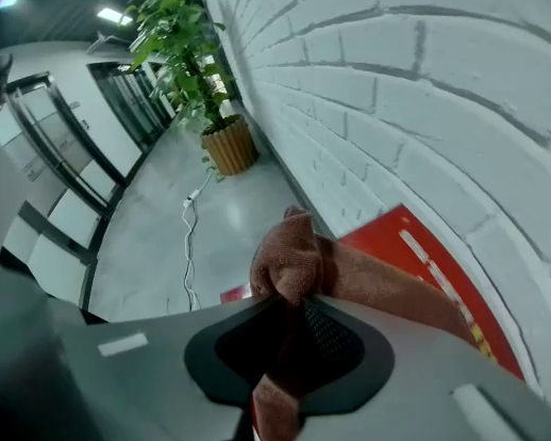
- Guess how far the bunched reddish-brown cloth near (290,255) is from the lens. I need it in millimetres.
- 103 mm.
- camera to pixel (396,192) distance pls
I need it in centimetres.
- 18.7 cm.
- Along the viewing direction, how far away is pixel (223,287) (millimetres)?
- 770 mm.
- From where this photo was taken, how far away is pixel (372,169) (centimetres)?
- 21.8 cm.
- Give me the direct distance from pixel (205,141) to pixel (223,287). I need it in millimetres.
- 1058 mm.
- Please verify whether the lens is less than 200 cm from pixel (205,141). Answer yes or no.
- Yes.
